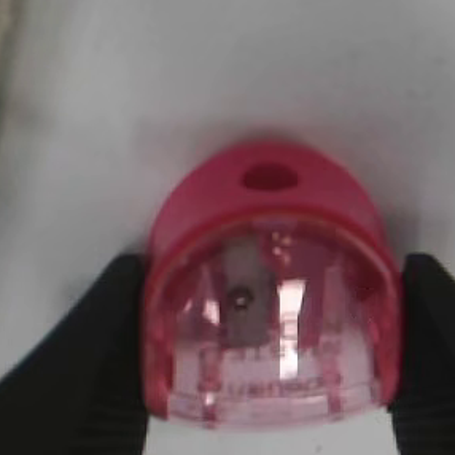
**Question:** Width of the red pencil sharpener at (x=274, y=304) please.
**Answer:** 33 millimetres

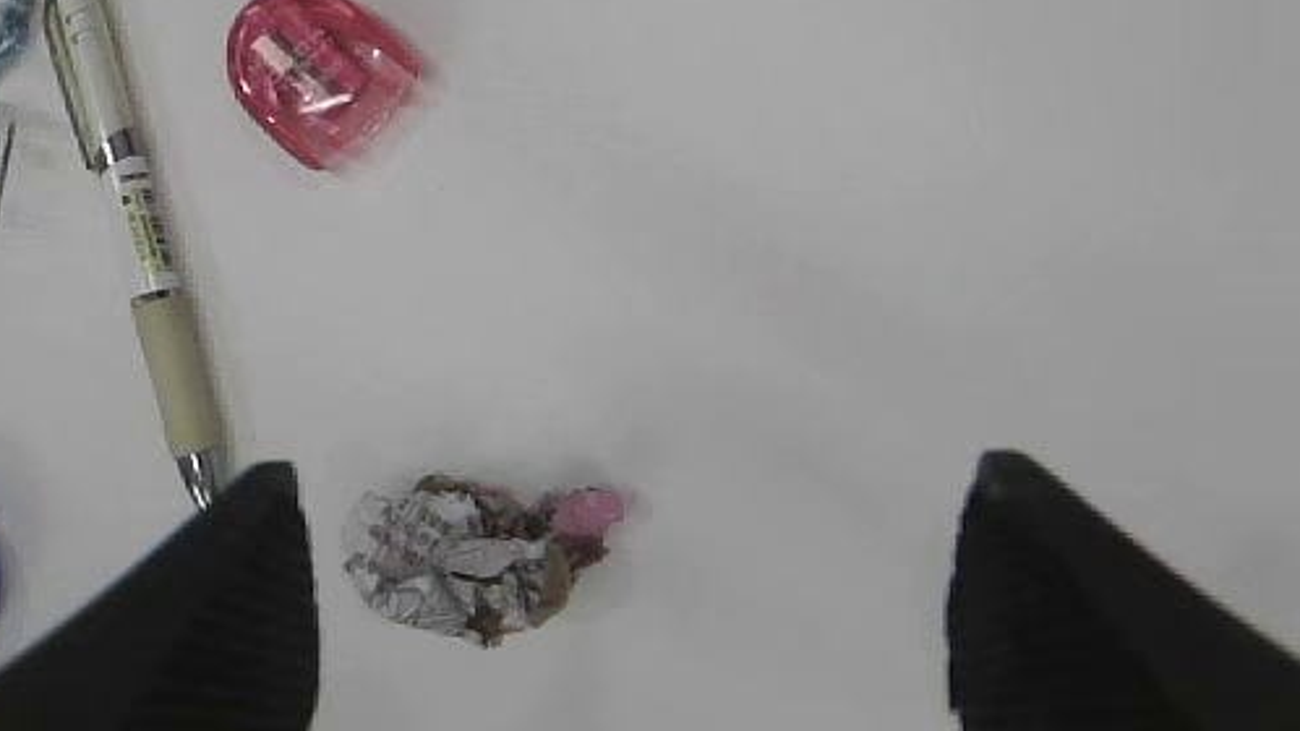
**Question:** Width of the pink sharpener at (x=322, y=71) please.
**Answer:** 42 millimetres

